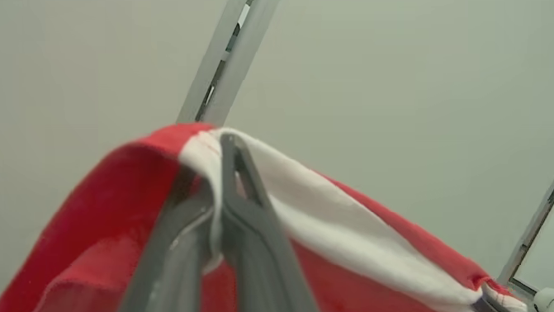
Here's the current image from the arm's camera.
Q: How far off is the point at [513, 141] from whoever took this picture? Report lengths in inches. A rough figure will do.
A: 44 in
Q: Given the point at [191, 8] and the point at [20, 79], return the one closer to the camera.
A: the point at [20, 79]
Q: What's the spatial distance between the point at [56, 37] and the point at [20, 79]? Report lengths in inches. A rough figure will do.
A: 3 in
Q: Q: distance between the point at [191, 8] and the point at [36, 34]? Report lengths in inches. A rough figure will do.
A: 9 in
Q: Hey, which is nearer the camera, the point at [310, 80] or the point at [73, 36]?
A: the point at [73, 36]
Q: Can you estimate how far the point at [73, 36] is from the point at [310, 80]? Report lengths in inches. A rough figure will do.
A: 16 in
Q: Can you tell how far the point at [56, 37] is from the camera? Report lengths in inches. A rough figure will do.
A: 19 in
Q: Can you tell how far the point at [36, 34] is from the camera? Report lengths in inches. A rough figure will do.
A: 19 in
